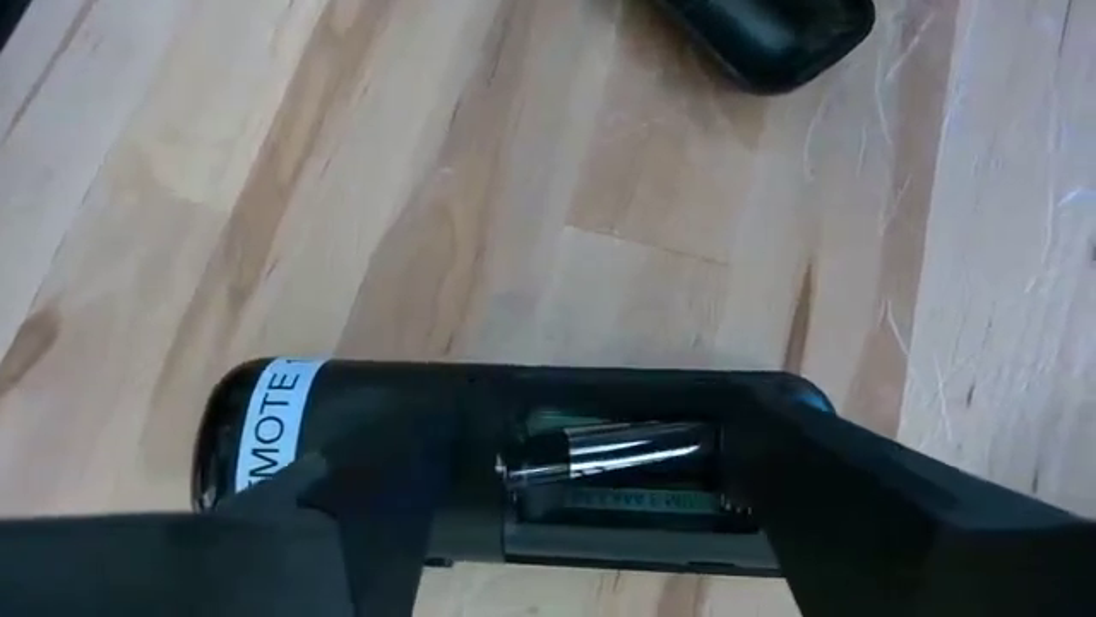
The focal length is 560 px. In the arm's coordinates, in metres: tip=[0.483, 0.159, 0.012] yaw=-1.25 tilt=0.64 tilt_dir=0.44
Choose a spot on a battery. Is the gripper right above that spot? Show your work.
Battery: pixel (603, 458)
Spot straight below the gripper: (601, 404)
Gap right in the picture ≈ 0.000 m
Gap up in the picture ≈ -0.010 m
Picture right, in the arm's axes = (cos(yaw), sin(yaw)) = (cos(-1.25), sin(-1.25)) = (0.315, -0.949)
Picture up, in the arm's axes = (-sin(yaw), cos(yaw)) = (0.949, 0.315)
Move = gap right * picture right + gap up * picture up = 0.000 * (0.315, -0.949) + (-0.010) * (0.949, 0.315) = (-0.009, -0.003) m
Target = tip + move = (0.483, 0.159) + (-0.009, -0.003) = (0.474, 0.156) m
Length of the move = sqrt((-0.009)^2 + (-0.003)^2) = 0.009 m
Lined up (within 0.02 m)? 0.009 < 0.02, so yes
